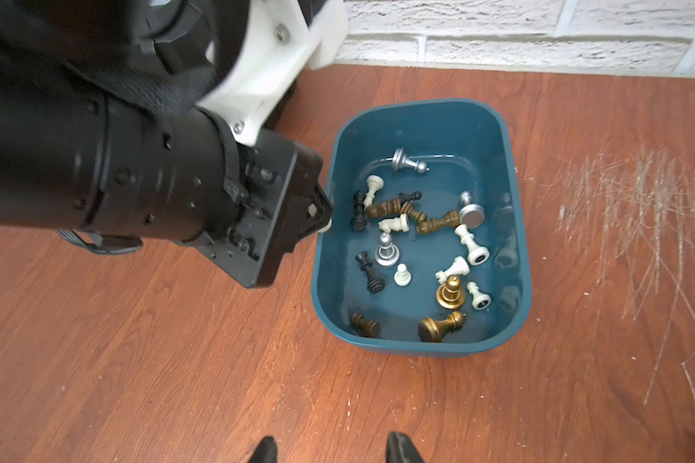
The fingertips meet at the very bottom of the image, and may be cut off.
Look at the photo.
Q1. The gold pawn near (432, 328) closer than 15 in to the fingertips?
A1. yes

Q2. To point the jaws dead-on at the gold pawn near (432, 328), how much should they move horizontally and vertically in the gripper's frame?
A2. right: 3.1 in and down: 2.8 in

